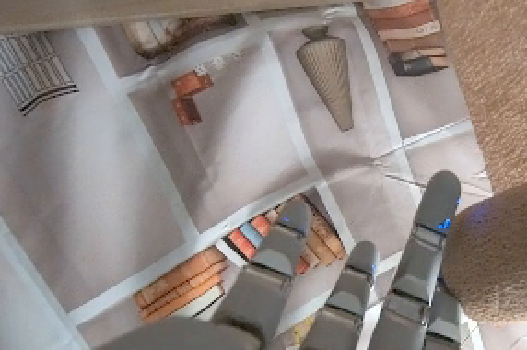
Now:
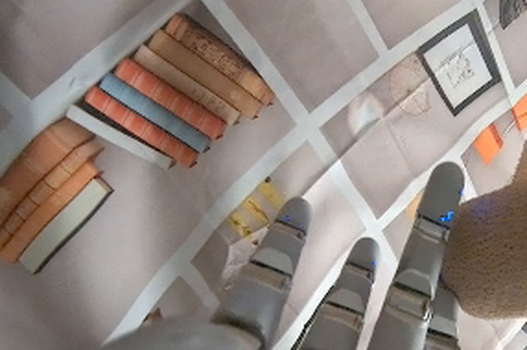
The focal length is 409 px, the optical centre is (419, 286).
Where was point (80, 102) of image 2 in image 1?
[225, 237]
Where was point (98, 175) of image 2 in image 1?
[219, 283]
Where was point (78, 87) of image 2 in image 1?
[227, 228]
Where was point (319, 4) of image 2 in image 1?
[392, 199]
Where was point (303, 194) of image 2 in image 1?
hidden
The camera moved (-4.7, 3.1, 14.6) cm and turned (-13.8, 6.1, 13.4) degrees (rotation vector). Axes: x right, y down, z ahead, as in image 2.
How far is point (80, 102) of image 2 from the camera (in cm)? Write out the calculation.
Same point in image 1: (225, 237)
Lens distortion: small, but non-square pixels can throw off triangulation
Estimated depth ≈ 36.0 cm
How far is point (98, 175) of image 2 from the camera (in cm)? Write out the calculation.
Same point in image 1: (219, 283)
Lens distortion: small, but non-square pixels can throw off triangulation
Estimated depth ≈ 37.5 cm
